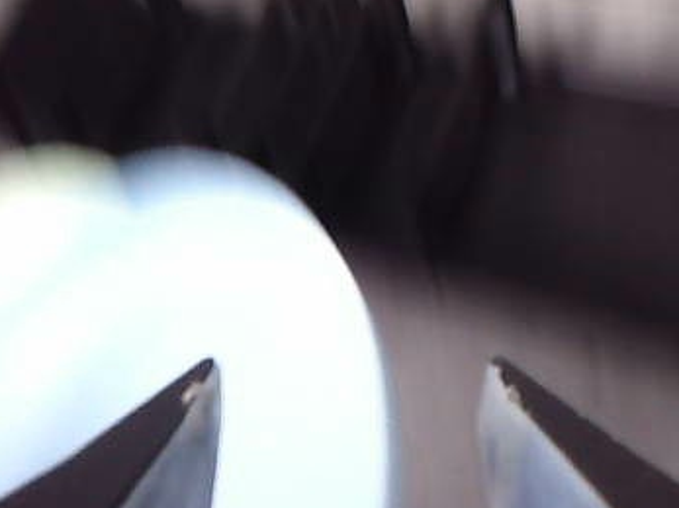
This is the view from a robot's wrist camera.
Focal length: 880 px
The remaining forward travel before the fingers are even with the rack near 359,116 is 260 mm.
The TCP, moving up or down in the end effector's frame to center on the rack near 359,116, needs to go 26 mm down.
